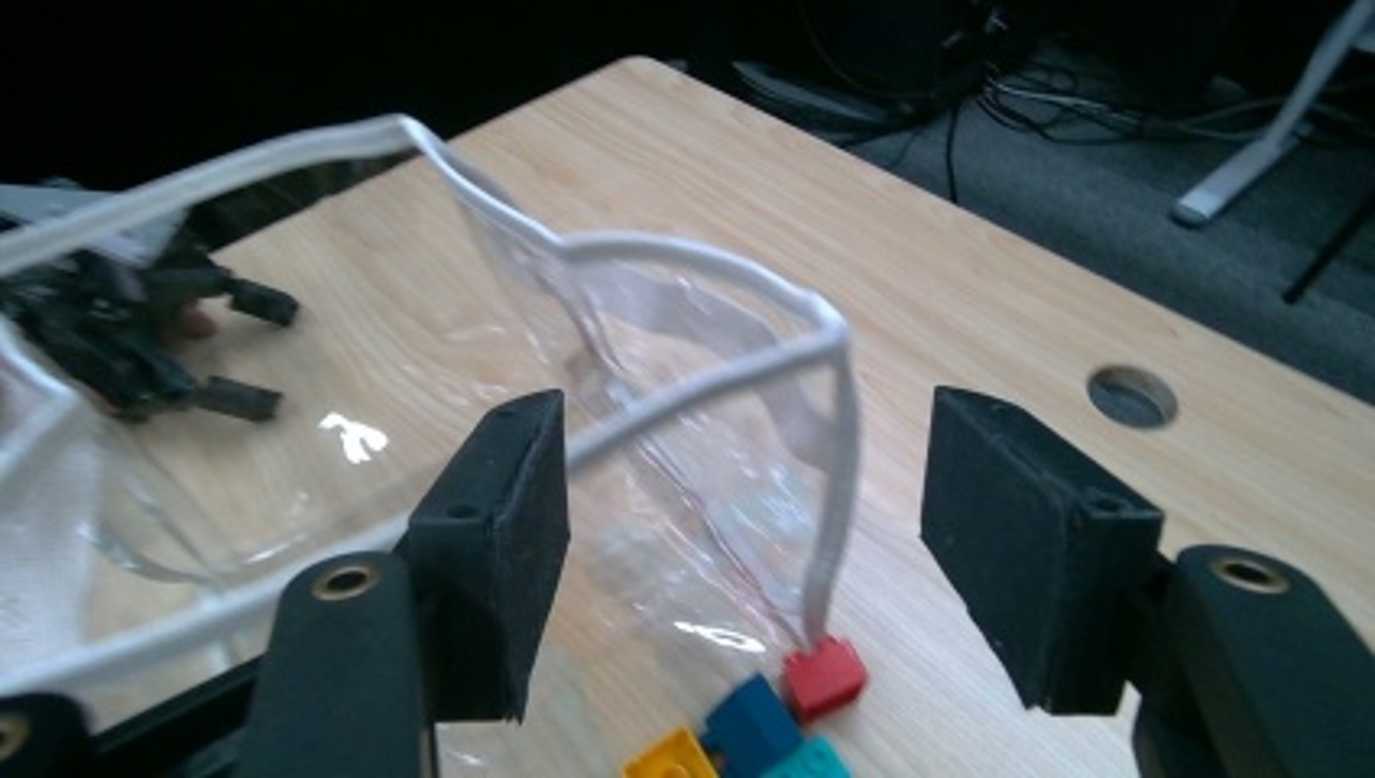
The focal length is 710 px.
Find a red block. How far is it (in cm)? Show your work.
Pixel: (822, 672)
Edges: (785, 695), (857, 659)
Apparent span = √((857 - 785)² + (695 - 659)²) = 80 px
Physical span ≈ 3.4 cm
Depth = focal length · physical span / apparent span = 710 · 3.4 / 80 = 30.2 cm
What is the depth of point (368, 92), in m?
1.32
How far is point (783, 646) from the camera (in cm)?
32.9
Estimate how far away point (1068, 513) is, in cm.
7.0
